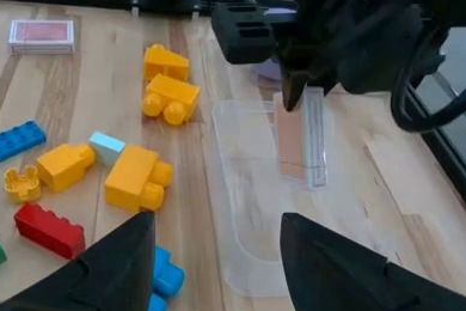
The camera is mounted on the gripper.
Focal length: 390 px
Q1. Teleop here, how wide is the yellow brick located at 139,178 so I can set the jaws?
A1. 5.6cm

